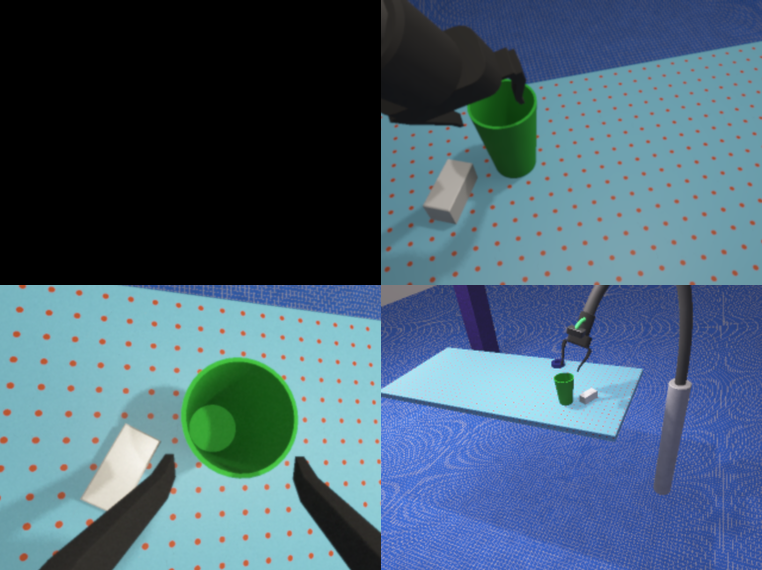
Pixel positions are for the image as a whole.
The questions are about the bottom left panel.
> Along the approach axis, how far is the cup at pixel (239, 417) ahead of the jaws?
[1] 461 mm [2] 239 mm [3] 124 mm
3
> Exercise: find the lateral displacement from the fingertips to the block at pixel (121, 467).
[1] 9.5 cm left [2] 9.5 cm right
1
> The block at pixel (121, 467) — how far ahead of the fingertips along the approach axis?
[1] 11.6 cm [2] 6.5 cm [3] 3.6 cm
2
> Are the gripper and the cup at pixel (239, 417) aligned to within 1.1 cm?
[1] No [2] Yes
1
